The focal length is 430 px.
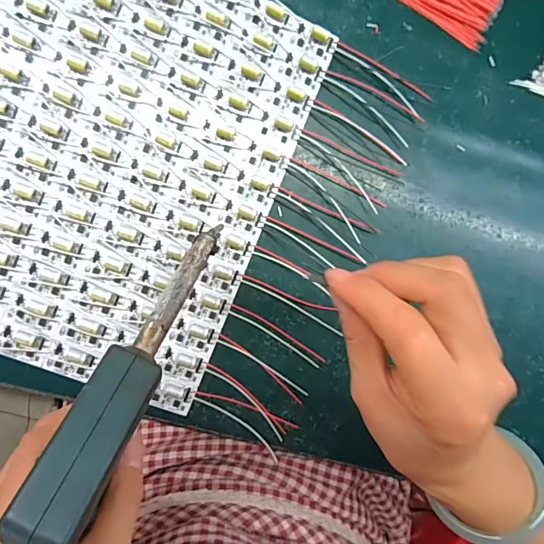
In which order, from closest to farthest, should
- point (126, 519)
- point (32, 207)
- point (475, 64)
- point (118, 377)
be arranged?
point (118, 377)
point (126, 519)
point (32, 207)
point (475, 64)

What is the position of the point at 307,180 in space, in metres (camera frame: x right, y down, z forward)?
(0.024, -0.066, 0.313)

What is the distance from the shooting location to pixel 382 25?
313 millimetres

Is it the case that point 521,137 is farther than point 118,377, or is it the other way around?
point 521,137

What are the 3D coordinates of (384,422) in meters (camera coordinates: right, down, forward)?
(0.055, 0.076, 0.226)

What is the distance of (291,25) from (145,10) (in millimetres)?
99

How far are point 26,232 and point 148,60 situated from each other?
0.139 meters

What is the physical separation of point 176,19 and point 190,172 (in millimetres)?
101

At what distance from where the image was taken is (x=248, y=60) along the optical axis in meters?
0.292

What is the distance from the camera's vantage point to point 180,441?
1.215 ft

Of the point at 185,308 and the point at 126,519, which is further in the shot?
the point at 185,308

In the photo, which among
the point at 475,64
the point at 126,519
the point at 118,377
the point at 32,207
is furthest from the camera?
the point at 475,64

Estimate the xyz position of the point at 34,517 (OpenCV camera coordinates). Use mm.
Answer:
(-87, 89, 153)

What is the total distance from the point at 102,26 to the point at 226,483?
350mm

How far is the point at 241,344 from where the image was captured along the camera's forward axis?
311mm

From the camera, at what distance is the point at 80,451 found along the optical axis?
16.8cm

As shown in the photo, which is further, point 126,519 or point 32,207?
point 32,207

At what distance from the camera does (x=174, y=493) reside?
34.7 cm

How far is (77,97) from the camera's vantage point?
27.0cm

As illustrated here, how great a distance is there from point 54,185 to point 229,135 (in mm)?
121

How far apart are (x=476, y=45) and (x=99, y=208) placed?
0.298m

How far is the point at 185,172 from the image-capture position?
0.958 ft

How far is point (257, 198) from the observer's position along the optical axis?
0.304m
